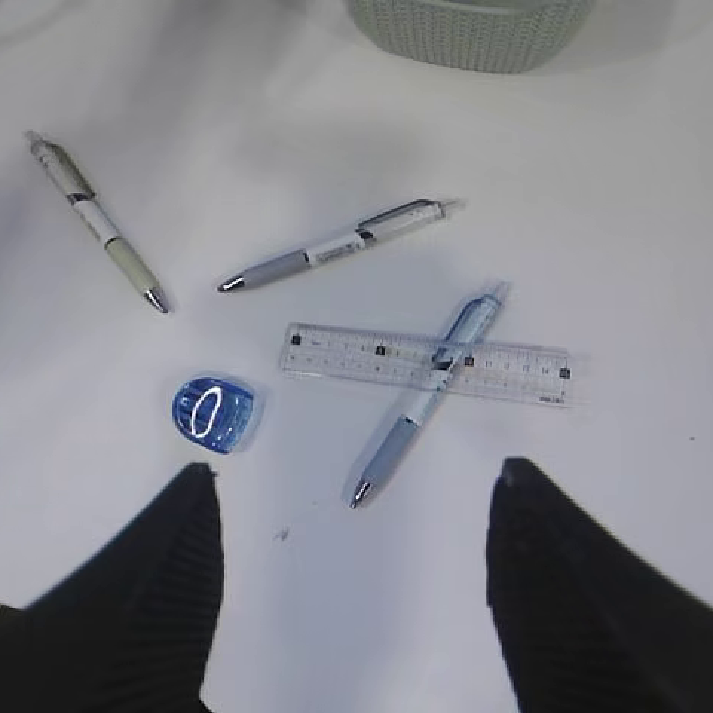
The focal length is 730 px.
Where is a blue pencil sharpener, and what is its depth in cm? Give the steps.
Location: (213, 409)
Endpoints: (177, 393), (249, 429)
Span in pixels = sqrt((249 - 177)**2 + (429 - 393)**2) = 80 px
Real span ~ 4.3 cm
Distance from the camera = focal length * real span / span in pixels = 730 * 4.3 / 80 = 39.2 cm
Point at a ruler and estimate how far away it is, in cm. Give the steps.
Location: (513, 372)
Endpoints: (283, 346), (574, 379)
Span in pixels = sqrt((574 - 283)**2 + (379 - 346)**2) = 293 px
Real span ~ 16.2 cm
Distance from the camera = focal length * real span / span in pixels = 730 * 16.2 / 293 = 40.4 cm
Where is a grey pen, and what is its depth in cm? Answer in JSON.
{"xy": [51, 155], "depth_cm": 44.7}
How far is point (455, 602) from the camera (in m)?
0.378
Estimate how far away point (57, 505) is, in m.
0.409
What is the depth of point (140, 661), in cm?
7.9
